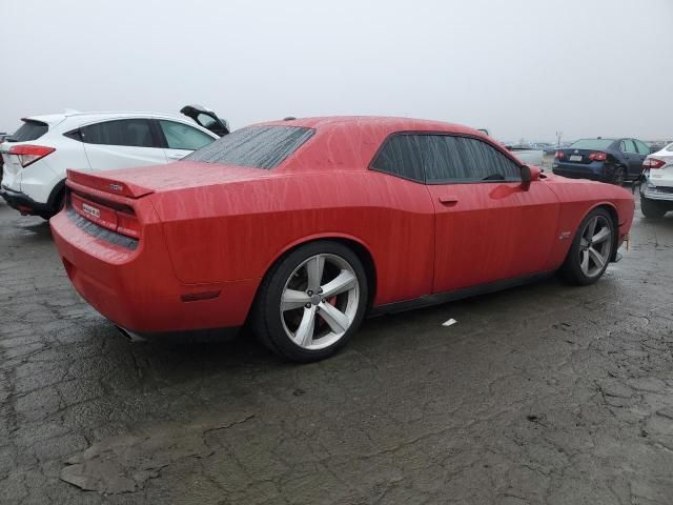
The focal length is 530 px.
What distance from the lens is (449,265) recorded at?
356cm

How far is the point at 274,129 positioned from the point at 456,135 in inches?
51.8

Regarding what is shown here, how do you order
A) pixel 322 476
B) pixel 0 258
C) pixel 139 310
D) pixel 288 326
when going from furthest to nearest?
1. pixel 0 258
2. pixel 288 326
3. pixel 139 310
4. pixel 322 476

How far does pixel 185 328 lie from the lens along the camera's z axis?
8.73 ft

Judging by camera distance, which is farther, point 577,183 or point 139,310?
point 577,183

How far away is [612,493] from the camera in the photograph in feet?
6.68

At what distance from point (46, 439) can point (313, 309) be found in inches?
56.3

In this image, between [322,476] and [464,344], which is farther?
[464,344]

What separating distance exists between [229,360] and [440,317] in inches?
64.1

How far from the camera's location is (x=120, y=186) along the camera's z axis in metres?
2.63

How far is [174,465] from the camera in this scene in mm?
2146

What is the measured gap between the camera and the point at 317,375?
295 centimetres

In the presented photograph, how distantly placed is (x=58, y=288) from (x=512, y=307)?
12.4ft

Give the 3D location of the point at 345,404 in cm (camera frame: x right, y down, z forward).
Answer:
(4, 76, 264)

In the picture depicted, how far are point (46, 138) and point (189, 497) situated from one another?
5810 mm

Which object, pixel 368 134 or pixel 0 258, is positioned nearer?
pixel 368 134

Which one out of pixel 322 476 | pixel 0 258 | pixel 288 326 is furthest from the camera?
pixel 0 258

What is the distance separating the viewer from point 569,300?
4398 millimetres

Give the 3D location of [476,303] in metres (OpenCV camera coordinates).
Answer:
(1.13, 0.41, 4.25)

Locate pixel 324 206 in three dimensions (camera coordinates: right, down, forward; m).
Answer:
(-0.07, -0.25, 2.92)

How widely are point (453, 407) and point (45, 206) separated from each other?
5.61 meters

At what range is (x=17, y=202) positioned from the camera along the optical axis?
6.44 m

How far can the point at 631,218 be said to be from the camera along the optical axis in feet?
16.9
